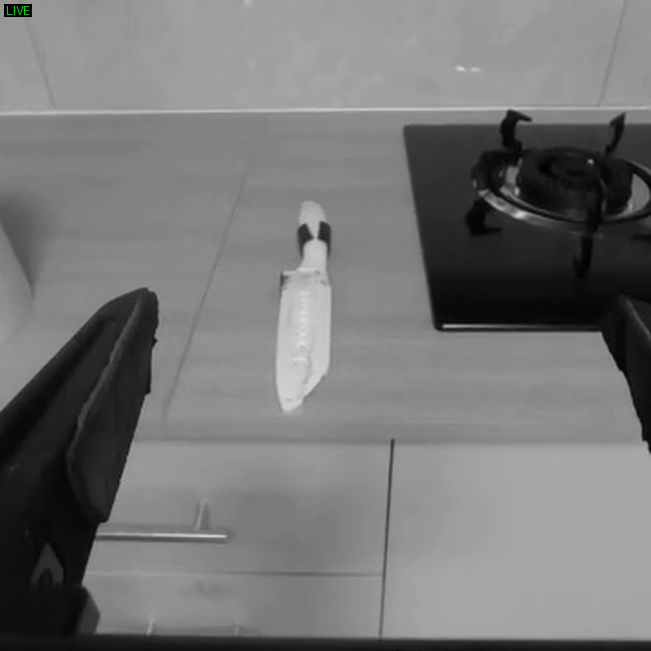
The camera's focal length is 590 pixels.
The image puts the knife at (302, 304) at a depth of 18.3 in.
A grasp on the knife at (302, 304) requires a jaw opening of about 1.7 in.
